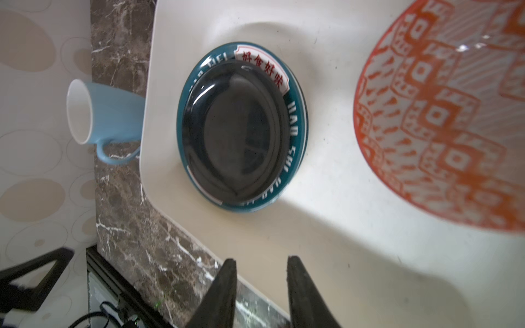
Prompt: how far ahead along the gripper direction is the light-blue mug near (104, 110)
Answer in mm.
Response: 195 millimetres

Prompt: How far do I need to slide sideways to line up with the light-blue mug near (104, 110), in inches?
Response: Left: 8.4 inches

